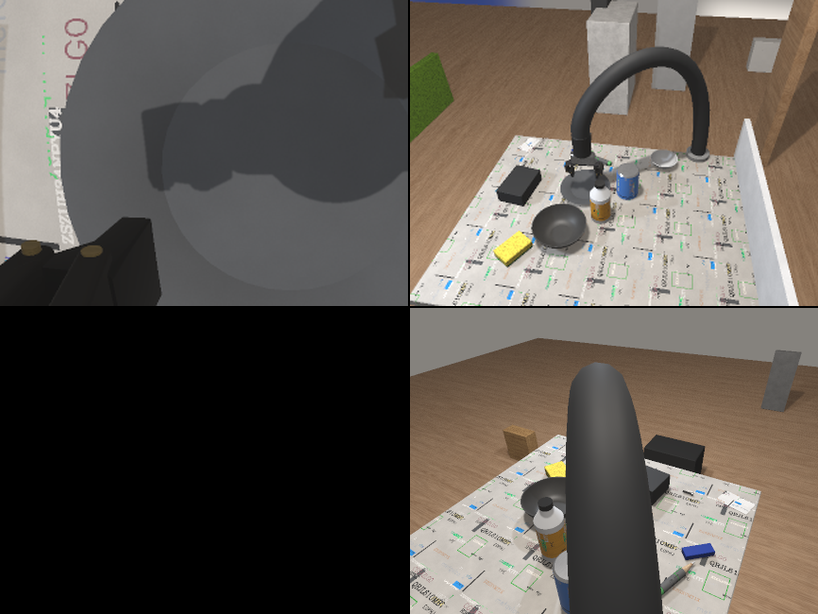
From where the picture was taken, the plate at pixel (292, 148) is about 17.3 centimeters away.
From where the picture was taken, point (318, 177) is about 17.4 centimeters away.
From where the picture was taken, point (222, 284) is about 19.0 centimeters away.
